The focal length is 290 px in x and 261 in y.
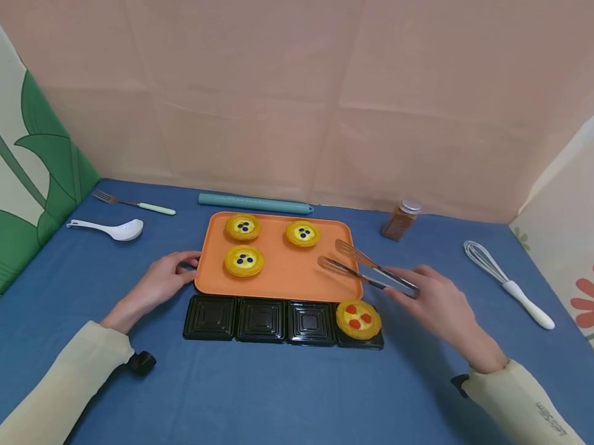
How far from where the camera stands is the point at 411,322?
1.768 feet

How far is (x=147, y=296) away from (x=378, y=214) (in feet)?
1.799

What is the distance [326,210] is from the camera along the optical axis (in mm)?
717

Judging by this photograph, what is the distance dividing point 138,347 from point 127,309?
10.2 centimetres

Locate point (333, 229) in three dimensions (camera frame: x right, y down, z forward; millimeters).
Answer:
(79, 18, 645)

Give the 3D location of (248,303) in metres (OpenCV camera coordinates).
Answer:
(-0.085, 0.156, 0.503)

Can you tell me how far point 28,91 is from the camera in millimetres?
449

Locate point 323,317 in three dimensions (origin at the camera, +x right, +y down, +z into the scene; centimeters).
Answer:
(4.4, 17.9, 50.6)

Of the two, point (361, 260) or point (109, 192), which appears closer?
point (361, 260)

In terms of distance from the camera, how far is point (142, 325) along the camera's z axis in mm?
455

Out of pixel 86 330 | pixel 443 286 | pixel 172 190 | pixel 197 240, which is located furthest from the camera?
pixel 172 190

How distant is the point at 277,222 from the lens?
0.618 m

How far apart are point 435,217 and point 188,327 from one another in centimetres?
62.1

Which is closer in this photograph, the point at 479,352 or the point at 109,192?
the point at 479,352

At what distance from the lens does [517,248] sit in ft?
2.364

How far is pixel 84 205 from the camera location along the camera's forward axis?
60.3cm

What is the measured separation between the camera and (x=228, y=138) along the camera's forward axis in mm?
578

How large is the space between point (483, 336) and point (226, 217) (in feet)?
1.563

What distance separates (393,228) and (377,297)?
180 millimetres

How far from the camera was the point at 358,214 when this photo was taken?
72.7 cm

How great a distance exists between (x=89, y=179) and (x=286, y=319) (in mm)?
557

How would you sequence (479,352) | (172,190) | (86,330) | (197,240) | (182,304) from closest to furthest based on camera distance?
(86,330) → (479,352) → (182,304) → (197,240) → (172,190)

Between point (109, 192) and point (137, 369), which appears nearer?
point (137, 369)
